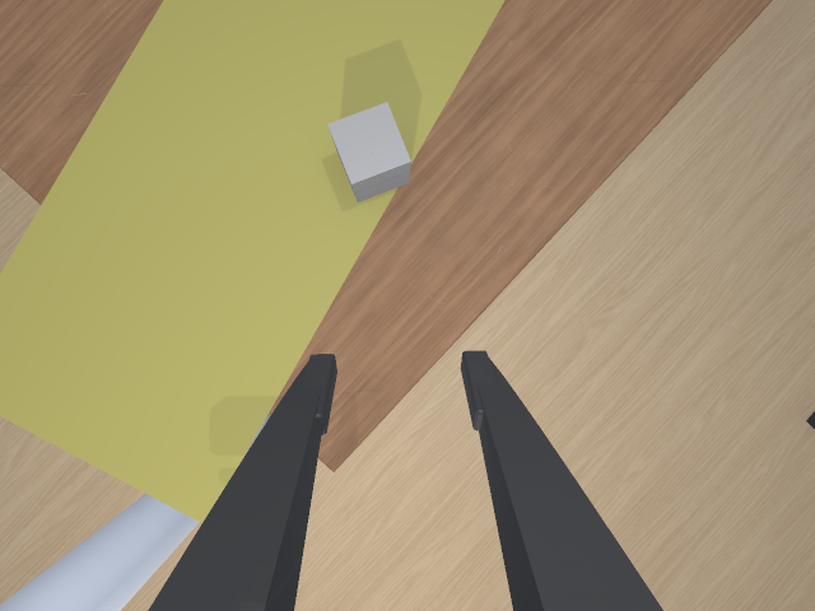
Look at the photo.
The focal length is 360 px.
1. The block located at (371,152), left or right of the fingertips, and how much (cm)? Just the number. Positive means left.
1.8
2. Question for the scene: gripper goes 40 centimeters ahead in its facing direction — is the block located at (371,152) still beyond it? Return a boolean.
false
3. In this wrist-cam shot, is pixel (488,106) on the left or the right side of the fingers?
right
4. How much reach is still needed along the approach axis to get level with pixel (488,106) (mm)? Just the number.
289
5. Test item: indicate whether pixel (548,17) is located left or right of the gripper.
right
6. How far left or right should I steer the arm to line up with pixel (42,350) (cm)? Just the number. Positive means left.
30.1
